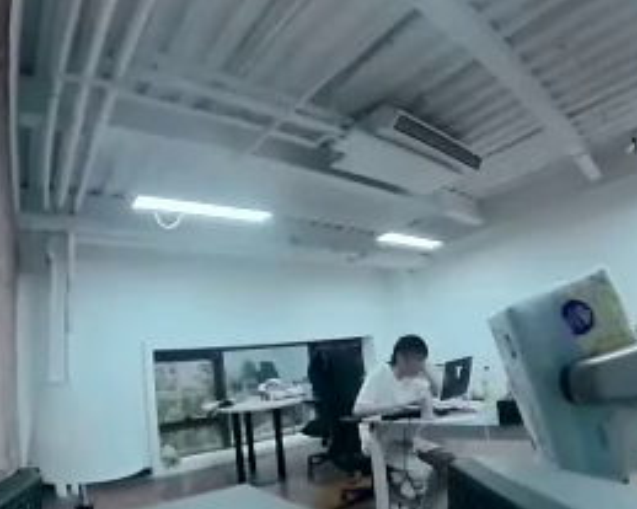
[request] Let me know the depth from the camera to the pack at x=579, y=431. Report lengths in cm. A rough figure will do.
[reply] 20 cm.
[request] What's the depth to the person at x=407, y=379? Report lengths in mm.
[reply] 2238 mm.
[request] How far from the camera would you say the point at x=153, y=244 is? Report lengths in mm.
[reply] 3363 mm.
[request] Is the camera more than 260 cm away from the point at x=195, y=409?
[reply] Yes.
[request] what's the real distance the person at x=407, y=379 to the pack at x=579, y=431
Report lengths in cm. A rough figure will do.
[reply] 218 cm.
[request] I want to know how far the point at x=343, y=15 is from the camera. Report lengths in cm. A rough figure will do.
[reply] 199 cm.
